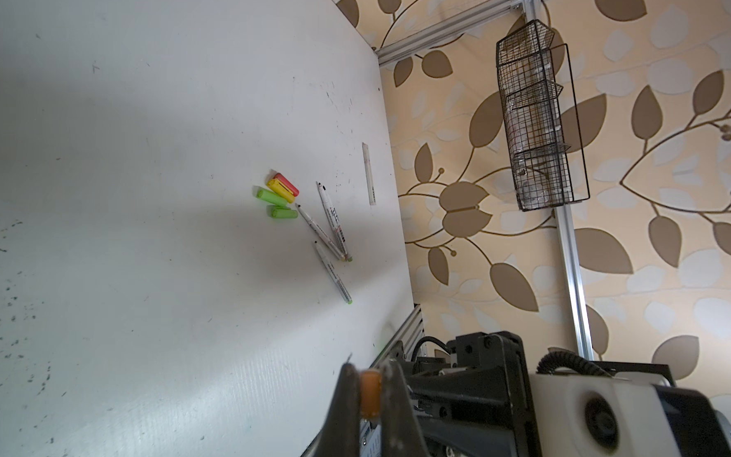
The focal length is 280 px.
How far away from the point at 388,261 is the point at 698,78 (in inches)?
30.11

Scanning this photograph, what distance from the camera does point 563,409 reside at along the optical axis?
5.38 inches

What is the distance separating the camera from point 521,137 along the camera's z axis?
2.069 ft

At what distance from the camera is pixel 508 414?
0.166 m

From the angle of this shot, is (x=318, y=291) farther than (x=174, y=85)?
Yes

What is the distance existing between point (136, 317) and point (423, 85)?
84.2 centimetres

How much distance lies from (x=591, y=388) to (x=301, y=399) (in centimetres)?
32.7

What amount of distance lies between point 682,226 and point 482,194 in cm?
41.9

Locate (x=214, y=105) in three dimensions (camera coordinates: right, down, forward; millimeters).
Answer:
(-162, -123, 296)

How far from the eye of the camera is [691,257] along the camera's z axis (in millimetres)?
590

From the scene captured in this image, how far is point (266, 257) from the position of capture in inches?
13.15

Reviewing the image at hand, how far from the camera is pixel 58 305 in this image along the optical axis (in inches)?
7.04

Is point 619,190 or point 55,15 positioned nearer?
point 55,15

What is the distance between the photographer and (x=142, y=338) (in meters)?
0.216

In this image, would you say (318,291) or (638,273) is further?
(638,273)

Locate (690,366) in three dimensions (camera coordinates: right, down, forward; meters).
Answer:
(0.724, 0.287, 0.603)

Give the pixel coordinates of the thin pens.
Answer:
(318,231)

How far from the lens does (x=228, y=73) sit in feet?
1.041
